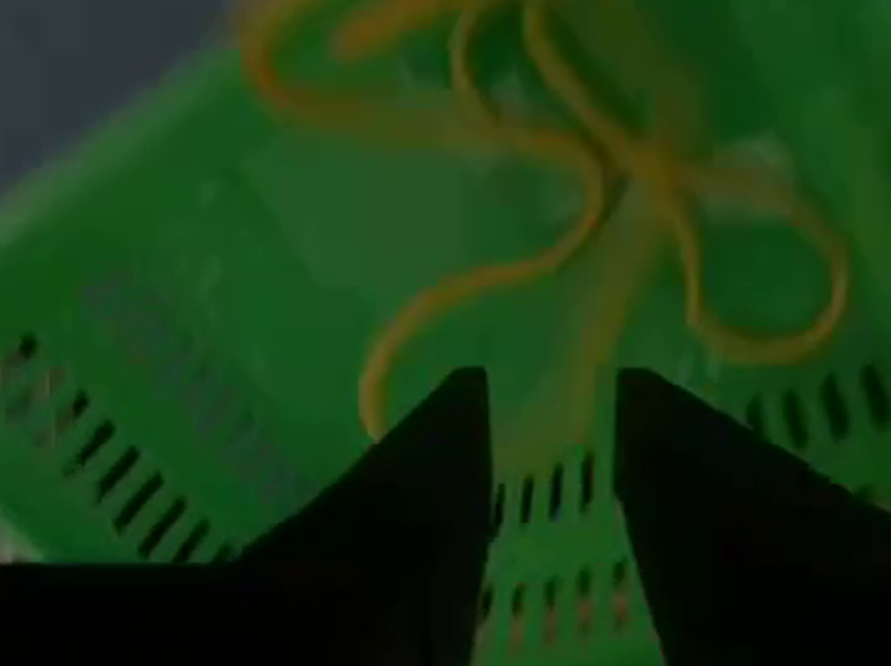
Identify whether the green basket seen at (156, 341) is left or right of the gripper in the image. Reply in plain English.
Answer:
To grasp the green basket seen at (156, 341), the jaws have to slide left.
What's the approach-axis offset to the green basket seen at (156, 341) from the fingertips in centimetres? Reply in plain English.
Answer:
Only counting the approach direction, the green basket seen at (156, 341) is forward of the fingertip plane by 5.4 cm.
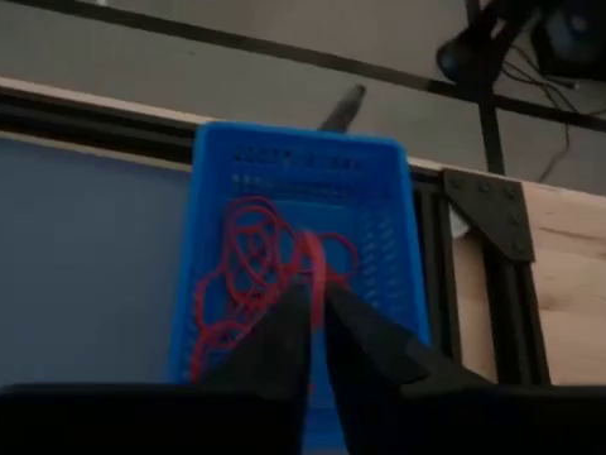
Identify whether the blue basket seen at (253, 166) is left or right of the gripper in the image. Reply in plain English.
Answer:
To grasp the blue basket seen at (253, 166), the jaws have to slide left.
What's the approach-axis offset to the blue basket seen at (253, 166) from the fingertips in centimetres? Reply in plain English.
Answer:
Only counting the approach direction, the blue basket seen at (253, 166) is forward of the fingertip plane by 14.3 cm.
